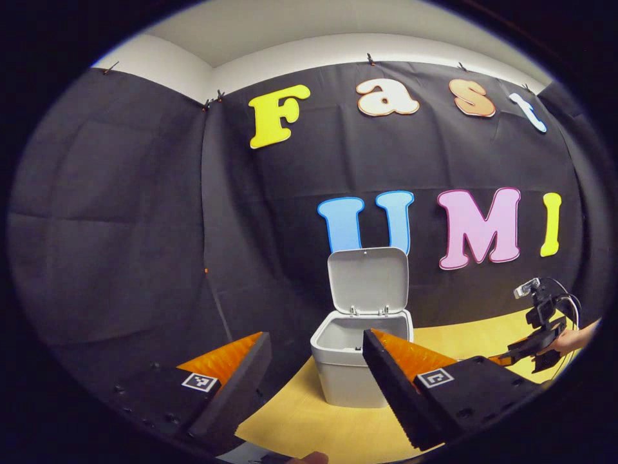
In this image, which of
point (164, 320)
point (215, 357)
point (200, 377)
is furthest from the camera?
point (164, 320)

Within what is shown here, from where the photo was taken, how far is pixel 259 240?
848 millimetres

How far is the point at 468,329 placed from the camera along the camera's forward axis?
0.583m

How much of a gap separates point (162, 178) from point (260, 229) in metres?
0.468

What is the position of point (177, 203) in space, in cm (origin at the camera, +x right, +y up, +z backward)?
(-48.9, 12.5, -65.2)

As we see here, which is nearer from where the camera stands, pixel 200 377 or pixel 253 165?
pixel 200 377

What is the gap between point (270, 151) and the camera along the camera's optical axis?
2.518ft

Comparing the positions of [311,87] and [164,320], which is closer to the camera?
[164,320]

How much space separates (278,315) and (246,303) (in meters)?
0.185

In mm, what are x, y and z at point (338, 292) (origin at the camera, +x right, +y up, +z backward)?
(76, -181, -514)

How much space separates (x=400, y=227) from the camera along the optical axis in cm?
64.9

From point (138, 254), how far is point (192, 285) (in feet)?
0.811

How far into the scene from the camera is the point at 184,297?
61.1 centimetres

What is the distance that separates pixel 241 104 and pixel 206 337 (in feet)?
3.813

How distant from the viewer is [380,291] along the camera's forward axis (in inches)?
18.63

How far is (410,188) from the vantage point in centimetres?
61.4

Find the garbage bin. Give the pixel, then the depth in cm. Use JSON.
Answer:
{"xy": [354, 373], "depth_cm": 32.0}

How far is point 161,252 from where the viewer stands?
0.570 m
